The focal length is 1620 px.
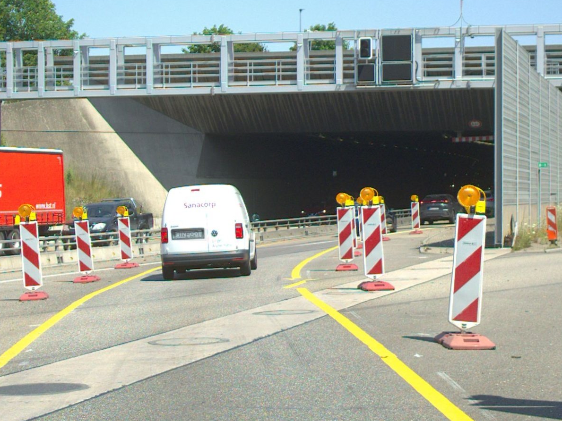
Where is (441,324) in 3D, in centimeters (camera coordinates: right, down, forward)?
(175, 124, 1780)

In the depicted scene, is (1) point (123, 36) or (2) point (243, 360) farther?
(1) point (123, 36)

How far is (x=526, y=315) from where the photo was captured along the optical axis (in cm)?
1929

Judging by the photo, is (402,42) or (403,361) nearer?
(403,361)

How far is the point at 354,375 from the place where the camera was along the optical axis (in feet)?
42.9

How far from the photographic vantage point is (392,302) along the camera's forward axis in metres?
20.9

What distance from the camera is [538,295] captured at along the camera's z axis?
22944 millimetres

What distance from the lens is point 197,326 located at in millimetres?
17854

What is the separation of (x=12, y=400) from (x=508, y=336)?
6.54 meters

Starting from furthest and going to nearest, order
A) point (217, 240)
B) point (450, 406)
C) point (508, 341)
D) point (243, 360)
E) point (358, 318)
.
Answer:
point (217, 240) → point (358, 318) → point (508, 341) → point (243, 360) → point (450, 406)

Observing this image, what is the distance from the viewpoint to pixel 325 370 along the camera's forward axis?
13470 mm

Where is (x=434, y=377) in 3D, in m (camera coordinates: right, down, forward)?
(1.21, 1.32, 12.87)

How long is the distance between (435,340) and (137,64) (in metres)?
62.6

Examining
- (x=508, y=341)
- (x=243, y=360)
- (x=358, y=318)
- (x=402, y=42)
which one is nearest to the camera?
(x=243, y=360)

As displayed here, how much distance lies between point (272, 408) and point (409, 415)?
926 mm

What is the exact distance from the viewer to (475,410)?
36.3 ft

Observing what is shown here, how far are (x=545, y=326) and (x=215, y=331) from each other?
3592mm

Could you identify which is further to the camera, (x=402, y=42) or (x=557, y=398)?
(x=402, y=42)

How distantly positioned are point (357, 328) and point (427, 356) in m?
2.70

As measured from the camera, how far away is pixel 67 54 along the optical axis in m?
78.3

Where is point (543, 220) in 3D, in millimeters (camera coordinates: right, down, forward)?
(8077, 309, 50300)

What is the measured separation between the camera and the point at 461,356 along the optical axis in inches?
576

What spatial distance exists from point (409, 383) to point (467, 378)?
628 millimetres
